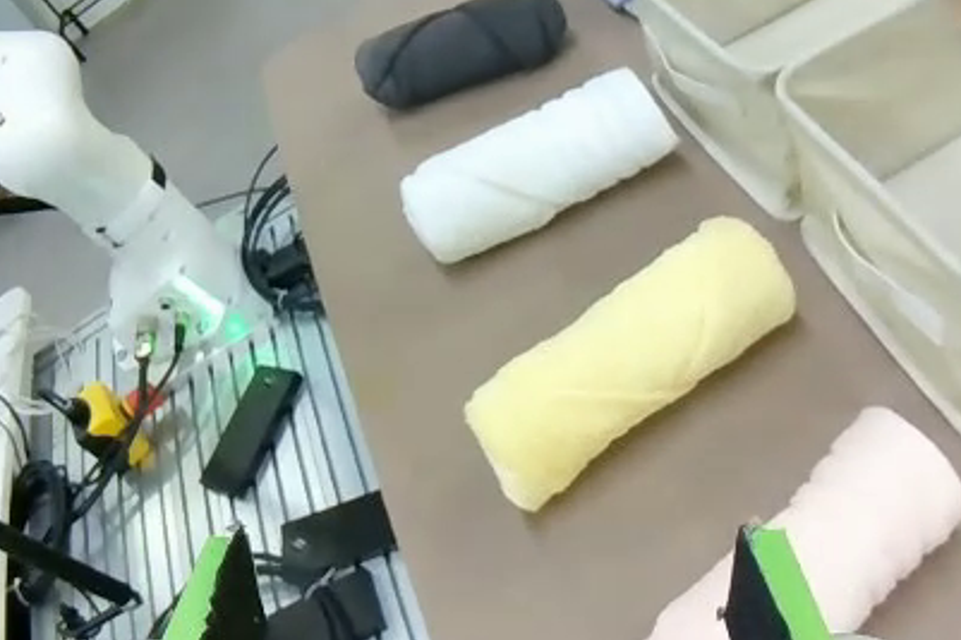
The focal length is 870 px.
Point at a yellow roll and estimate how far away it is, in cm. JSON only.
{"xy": [679, 320], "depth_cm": 51.7}
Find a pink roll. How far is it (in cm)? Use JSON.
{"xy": [883, 499], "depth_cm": 39.7}
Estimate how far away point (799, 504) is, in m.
0.427
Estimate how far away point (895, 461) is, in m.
0.407
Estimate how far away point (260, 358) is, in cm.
97.2
